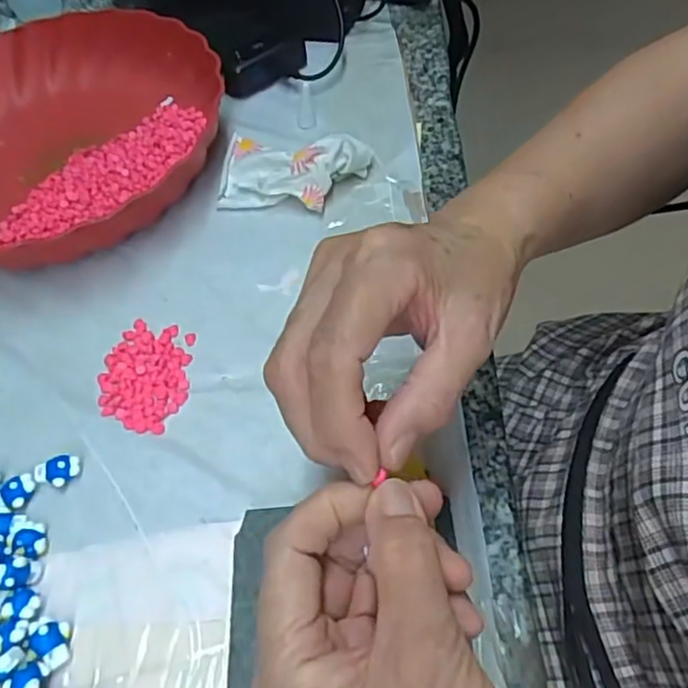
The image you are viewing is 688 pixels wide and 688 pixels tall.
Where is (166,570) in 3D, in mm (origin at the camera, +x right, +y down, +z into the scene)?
(-82, 104, 301)

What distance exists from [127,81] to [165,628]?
1.344ft

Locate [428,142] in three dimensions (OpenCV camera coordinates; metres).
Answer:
(0.063, -0.151, 0.465)

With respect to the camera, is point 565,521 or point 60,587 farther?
point 565,521

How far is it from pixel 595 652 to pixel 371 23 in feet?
1.650

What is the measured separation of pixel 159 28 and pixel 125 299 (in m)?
0.237

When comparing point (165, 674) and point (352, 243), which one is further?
point (165, 674)

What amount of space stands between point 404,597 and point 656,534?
0.127 m

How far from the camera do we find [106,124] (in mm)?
512

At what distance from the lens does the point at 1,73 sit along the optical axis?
0.501m

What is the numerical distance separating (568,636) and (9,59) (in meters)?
0.564

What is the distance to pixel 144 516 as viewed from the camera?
31.7 cm

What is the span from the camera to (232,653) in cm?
26.5

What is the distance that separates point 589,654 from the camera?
31.7 cm

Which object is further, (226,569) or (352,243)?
(226,569)

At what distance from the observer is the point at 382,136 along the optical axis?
1.511ft

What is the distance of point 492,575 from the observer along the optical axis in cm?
29.6

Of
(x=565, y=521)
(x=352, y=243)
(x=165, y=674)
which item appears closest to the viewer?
(x=352, y=243)

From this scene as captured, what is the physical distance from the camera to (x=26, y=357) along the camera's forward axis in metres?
0.375

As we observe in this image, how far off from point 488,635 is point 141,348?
235 millimetres

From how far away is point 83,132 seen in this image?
20.30 inches

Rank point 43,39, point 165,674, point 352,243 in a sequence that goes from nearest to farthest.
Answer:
point 352,243, point 165,674, point 43,39

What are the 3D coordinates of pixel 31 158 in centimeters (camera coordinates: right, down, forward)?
(-25.0, -14.9, 50.4)
